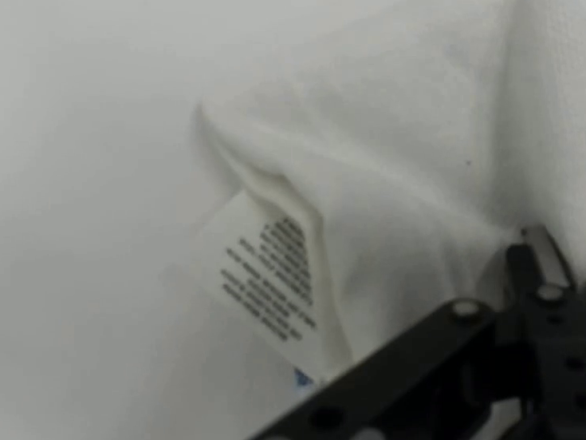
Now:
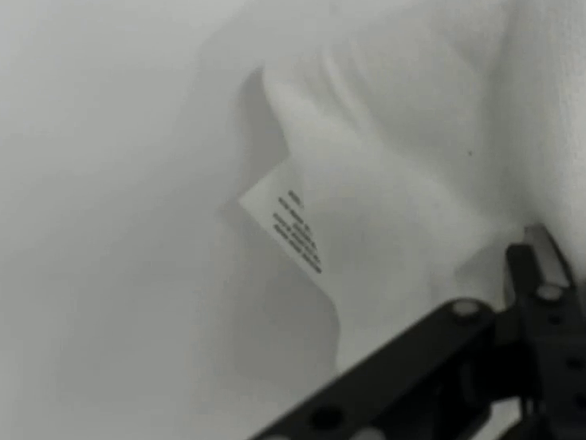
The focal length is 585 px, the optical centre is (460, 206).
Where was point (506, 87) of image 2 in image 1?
moved
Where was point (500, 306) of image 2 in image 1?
moved
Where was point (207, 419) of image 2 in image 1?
out of view
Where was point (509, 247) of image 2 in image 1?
moved
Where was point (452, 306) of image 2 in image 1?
on the gripper
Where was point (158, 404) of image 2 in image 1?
out of view
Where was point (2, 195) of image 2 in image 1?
hidden
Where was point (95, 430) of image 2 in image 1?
out of view
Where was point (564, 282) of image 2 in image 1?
on the gripper
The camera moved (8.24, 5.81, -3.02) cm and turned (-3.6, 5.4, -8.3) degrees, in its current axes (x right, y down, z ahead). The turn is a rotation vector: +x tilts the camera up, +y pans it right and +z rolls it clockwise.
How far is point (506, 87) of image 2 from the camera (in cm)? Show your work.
In image 1: it moved, so can't triangulate
Depth by eye ≈ 15.9 cm
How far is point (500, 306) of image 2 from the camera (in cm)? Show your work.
In image 1: it moved, so can't triangulate
Depth by eye ≈ 16.8 cm
